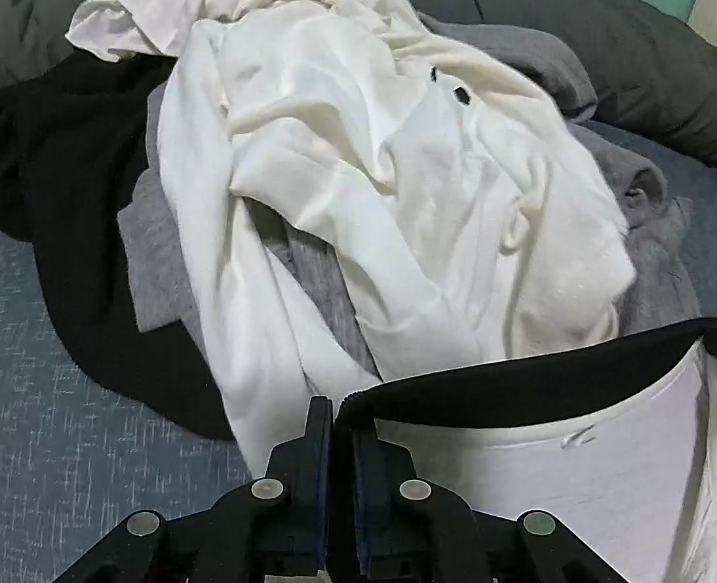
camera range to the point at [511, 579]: 59 mm.
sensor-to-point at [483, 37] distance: 331 mm.
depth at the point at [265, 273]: 153 mm.
